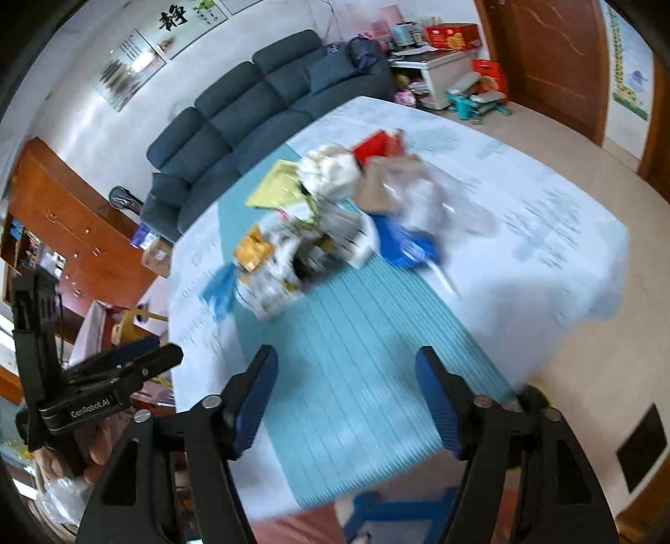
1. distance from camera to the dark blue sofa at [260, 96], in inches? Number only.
76.3
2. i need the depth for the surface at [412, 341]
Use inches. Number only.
10.1
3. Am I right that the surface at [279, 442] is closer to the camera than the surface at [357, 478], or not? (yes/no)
No.
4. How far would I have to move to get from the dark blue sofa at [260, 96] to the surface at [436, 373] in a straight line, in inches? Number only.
110.8
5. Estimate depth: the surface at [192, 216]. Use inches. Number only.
66.1
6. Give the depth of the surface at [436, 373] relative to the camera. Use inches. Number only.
3.8
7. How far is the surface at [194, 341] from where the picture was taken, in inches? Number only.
15.7
